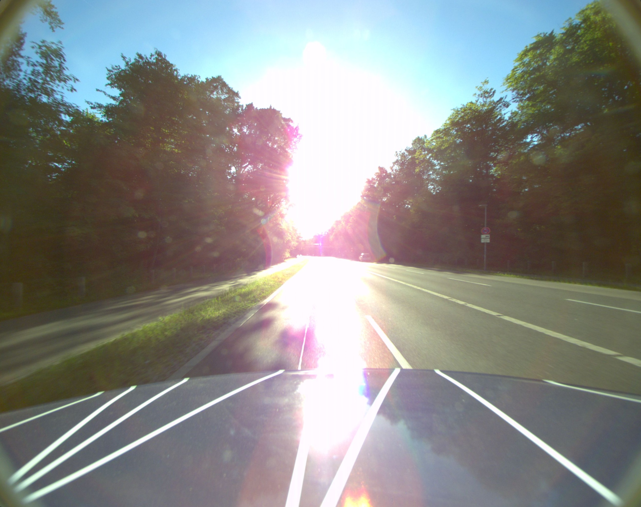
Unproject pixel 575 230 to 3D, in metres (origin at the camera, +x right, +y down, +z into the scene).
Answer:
(19.15, -1.91, 16.96)

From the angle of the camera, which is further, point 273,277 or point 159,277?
point 273,277

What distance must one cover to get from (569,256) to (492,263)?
489 cm

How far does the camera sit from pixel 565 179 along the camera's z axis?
14.9 m

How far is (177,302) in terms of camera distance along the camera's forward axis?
8.20 metres

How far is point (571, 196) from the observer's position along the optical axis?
40.6 ft

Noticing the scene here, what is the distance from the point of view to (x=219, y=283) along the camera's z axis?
13.4 m

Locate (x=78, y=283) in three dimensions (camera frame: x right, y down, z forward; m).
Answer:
(-8.23, 0.93, 7.62)

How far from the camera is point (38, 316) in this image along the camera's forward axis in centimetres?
624

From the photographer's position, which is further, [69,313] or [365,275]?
[365,275]

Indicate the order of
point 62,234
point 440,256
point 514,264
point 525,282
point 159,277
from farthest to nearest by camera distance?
point 440,256 > point 514,264 > point 159,277 > point 525,282 > point 62,234

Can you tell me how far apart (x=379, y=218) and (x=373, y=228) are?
7566 millimetres

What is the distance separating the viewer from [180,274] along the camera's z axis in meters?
15.3

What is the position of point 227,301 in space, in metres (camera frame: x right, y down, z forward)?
(-3.45, 1.65, 8.23)

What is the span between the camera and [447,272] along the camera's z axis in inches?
683

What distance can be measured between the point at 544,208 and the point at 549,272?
456 cm

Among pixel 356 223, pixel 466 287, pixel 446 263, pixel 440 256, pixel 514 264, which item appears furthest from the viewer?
pixel 356 223

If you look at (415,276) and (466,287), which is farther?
(415,276)

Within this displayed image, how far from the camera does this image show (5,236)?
22.2ft

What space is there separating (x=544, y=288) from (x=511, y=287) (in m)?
1.11

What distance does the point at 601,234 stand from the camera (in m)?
13.4

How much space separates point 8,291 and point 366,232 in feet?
166

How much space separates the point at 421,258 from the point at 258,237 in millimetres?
24025
